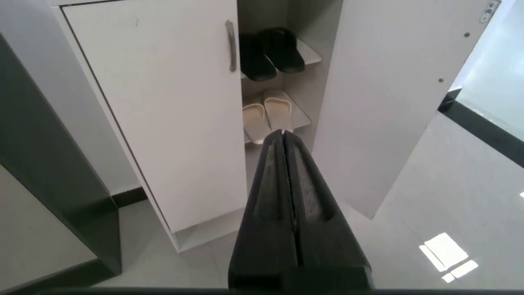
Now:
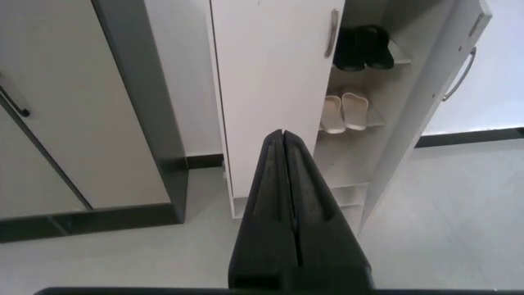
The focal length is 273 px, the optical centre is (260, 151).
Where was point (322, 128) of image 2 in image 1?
[249, 140]
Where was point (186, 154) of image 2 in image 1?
[110, 193]
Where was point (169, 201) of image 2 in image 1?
[95, 256]
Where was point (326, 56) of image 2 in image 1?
[231, 70]
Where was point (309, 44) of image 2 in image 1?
[208, 61]
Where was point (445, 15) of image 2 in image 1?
[342, 12]
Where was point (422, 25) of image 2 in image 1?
[324, 23]
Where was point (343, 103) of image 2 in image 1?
[267, 109]
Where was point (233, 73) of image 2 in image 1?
[127, 106]
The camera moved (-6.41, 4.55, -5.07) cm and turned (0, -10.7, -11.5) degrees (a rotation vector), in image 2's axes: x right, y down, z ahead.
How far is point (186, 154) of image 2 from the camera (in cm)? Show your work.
Same point in image 1: (110, 193)
Lens distortion: small
Corrected for the turn = (110, 193) rotated by (0, 10.7, 11.5) degrees = (166, 166)
Shift in x = 166 - 186 = -20 px
Pixels from centre = 166 - 260 = -94 px
Depth = (focal length * move right - pixels from centre * move ahead) / shift = (273 * (-6.41) - (-94) * (-5.07)) / (-20) = (-1749.93 - 476.58) / (-20) = -2226.51 / (-20) = 111.3 cm
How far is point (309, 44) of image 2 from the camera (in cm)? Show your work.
Same point in image 1: (208, 61)
Lens distortion: small
Corrected for the turn = (208, 61) rotated by (0, 10.7, 11.5) degrees = (278, 59)
Shift in x = 278 - 309 = -31 px
Pixels from centre = 278 - 260 = 18 px
Depth = (focal length * move right - pixels from centre * move ahead) / shift = (273 * (-6.41) - 18 * (-5.07)) / (-31) = (-1749.93 - (-91.26)) / (-31) = -1658.67 / (-31) = 53.5 cm
